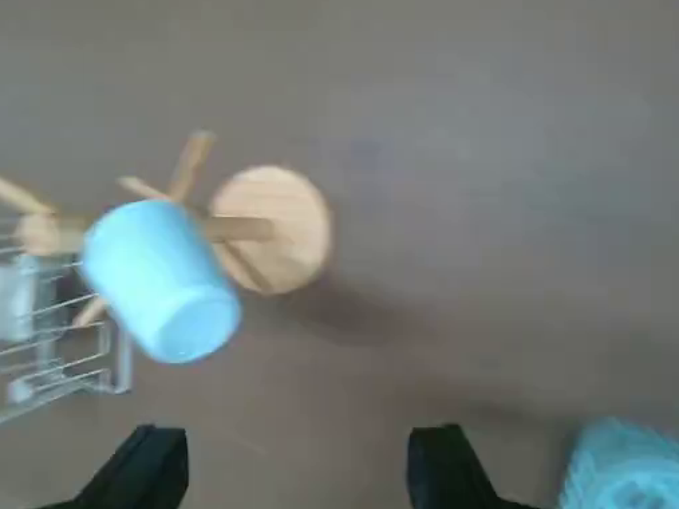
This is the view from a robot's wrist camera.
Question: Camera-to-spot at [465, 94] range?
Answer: About 21.7 inches.

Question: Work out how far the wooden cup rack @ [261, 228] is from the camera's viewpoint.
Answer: About 22.6 inches.

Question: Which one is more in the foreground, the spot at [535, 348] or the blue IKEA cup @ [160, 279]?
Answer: The blue IKEA cup @ [160, 279].

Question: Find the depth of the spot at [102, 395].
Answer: About 27.7 inches.

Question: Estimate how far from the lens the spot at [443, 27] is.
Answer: About 21.8 inches.

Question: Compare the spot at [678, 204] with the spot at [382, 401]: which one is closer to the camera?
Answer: The spot at [678, 204].

